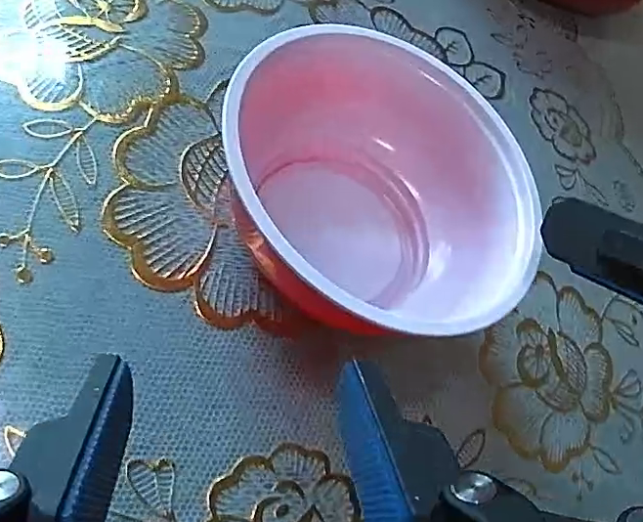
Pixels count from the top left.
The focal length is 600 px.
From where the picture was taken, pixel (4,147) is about 19.4 cm away.
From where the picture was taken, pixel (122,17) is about 24.2 cm away.
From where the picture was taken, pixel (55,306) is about 18.0 cm away.
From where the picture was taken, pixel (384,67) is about 22.0 cm away.
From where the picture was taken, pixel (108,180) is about 20.7 cm away.
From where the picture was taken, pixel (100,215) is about 20.0 cm away.
